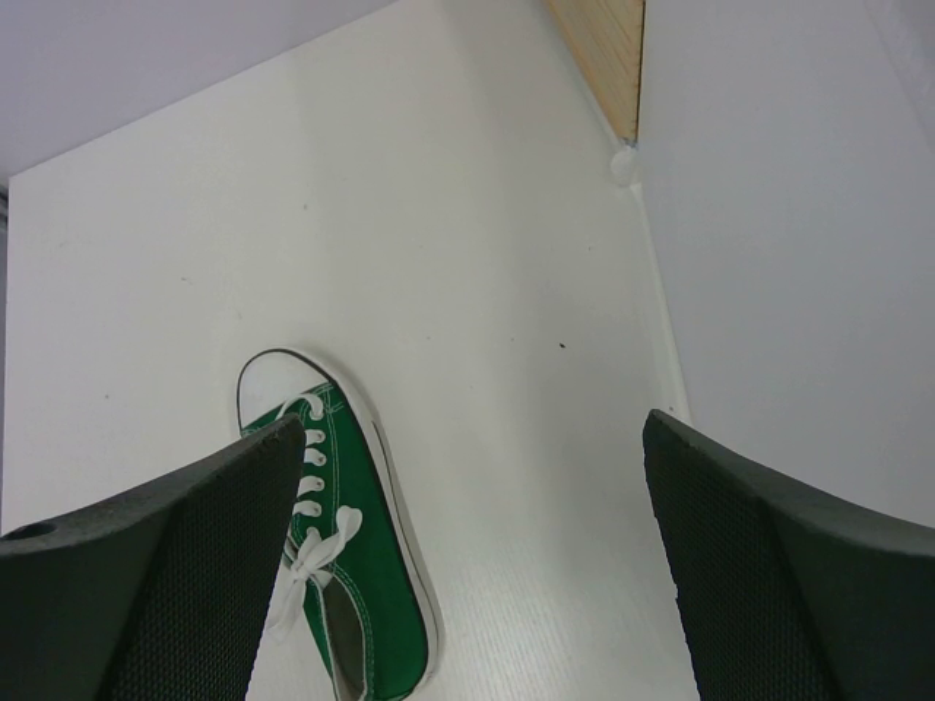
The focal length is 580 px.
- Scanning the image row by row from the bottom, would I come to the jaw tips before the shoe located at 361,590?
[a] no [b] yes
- a
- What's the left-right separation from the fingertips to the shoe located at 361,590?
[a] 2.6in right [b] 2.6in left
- b
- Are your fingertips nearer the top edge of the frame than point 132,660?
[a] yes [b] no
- a
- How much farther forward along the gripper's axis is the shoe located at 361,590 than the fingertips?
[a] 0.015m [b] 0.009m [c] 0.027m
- c
